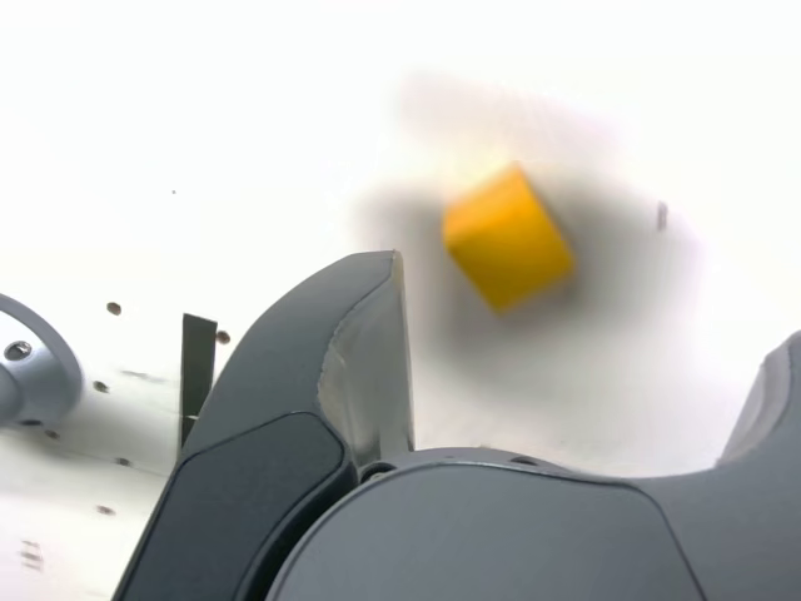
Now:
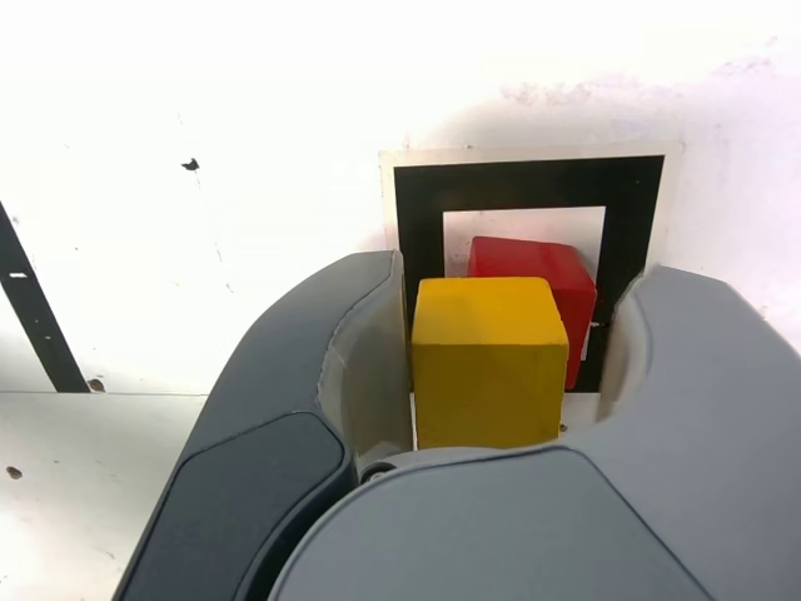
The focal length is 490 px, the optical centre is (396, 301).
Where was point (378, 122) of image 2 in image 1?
[480, 428]
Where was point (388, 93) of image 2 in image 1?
[493, 419]
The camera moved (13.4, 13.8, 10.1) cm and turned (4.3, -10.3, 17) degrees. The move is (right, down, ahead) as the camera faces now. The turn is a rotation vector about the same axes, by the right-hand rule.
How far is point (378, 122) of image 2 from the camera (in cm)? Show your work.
In image 1: (480, 428)
Lens distortion: small
Without the rotation = (480, 428) rotated by (-4.3, 10.3, -17) degrees = (619, 430)
Parallax in y = 430 − 122 = 308 px
Pixels from centre = 430 − 301 = 129 px
Depth = (focal length × move down − pixels from centre × move ahead) ÷ parallax = (490 × 13.8 − 129 × 10.1) ÷ 308 = (6762 − 1302.9) ÷ 308 = 5459.1 ÷ 308 = 17.7 cm
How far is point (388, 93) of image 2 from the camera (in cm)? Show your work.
In image 1: (493, 419)
Lens distortion: small
Without the rotation = (493, 419) rotated by (-4.3, 10.3, -17) degrees = (630, 416)
Parallax in y = 416 − 93 = 323 px
Pixels from centre = 416 − 301 = 115 px
Depth = (focal length × move down − pixels from centre × move ahead) ÷ parallax = (490 × 13.8 − 115 × 10.1) ÷ 323 = (6762 − 1161.5) ÷ 323 = 5600.5 ÷ 323 = 17.3 cm
